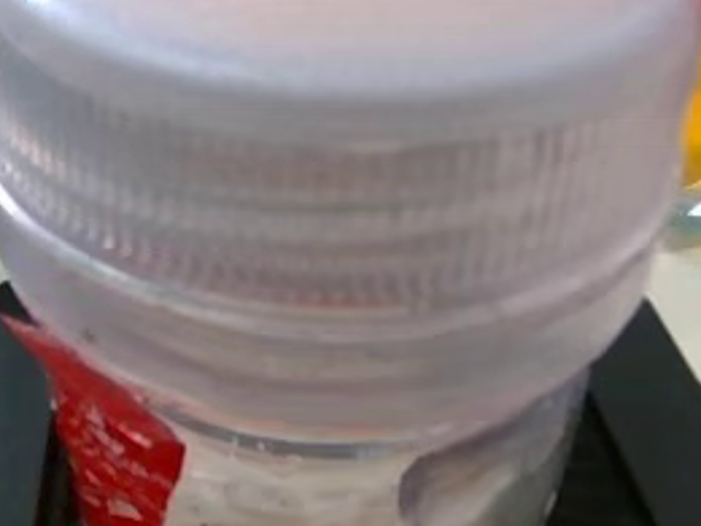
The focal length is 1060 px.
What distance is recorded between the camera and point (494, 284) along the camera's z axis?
2.24 inches

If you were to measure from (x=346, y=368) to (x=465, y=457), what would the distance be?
0.01m

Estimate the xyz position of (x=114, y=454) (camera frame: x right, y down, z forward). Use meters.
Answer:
(-0.014, 0.011, 0.061)

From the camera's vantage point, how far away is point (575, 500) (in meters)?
0.07

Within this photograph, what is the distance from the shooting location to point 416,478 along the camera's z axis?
63mm

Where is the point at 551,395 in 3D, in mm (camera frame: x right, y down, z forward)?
(11, 8, 65)

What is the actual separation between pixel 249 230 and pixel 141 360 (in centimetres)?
1.1

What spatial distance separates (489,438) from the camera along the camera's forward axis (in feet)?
0.21

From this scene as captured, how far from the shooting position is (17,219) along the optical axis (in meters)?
0.06

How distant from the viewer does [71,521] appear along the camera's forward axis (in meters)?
0.06

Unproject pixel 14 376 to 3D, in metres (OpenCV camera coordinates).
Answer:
(-0.021, 0.007, 0.065)

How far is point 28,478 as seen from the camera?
0.193 ft

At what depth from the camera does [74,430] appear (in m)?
0.06

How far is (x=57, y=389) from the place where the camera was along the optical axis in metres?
0.06

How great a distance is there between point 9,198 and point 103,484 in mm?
18

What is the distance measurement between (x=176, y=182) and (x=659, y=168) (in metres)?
0.03
